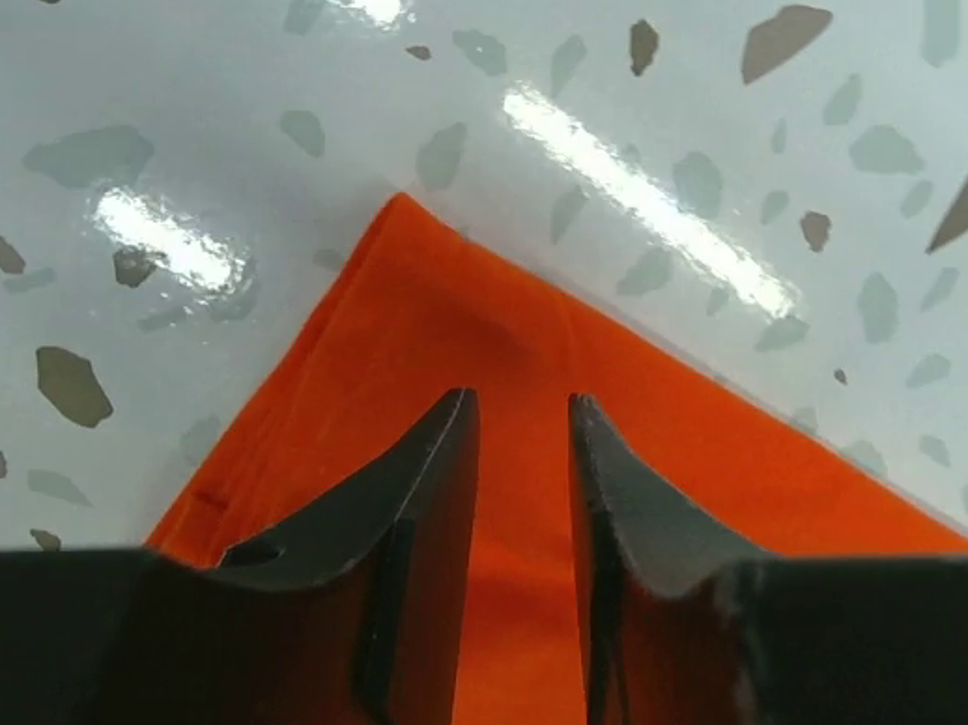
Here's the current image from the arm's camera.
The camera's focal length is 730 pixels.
How far forward, along the gripper's axis, is the orange cloth at (427, 314) from the tips of the jaws, in millimetres? No need to be exact. Use a full sentence.
In the gripper's forward direction, the gap from the tips to the orange cloth at (427, 314) measures 31 mm.

Sideways, where's the orange cloth at (427, 314) compared to the fingertips, in millimetres? No need to be exact. Use a full sentence.
Laterally, the orange cloth at (427, 314) lies away from the gripper tips by 24 mm to the left.

